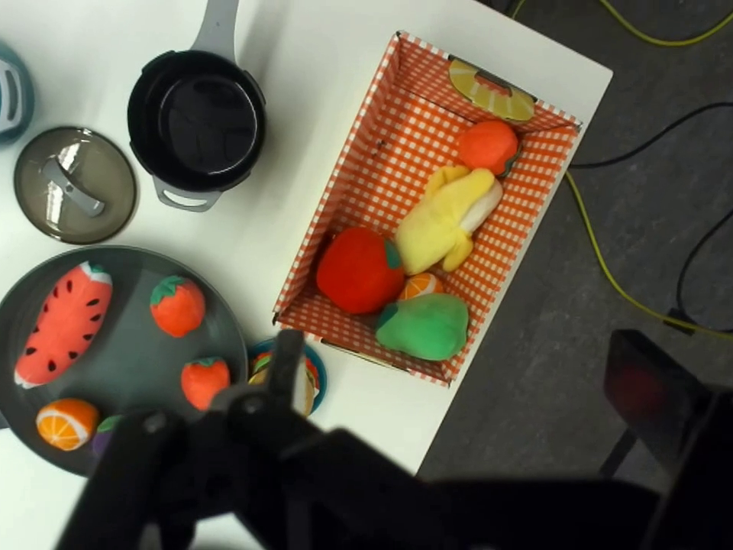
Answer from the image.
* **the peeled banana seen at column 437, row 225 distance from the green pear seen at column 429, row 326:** 99 millimetres
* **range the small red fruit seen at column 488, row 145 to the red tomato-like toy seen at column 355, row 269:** 168 millimetres
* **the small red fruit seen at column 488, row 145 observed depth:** 520 millimetres
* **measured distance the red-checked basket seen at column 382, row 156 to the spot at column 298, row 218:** 104 millimetres
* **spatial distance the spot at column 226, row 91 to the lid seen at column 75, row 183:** 168 millimetres
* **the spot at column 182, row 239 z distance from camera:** 556 millimetres
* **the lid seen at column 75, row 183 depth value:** 522 millimetres
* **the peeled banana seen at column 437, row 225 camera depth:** 525 millimetres
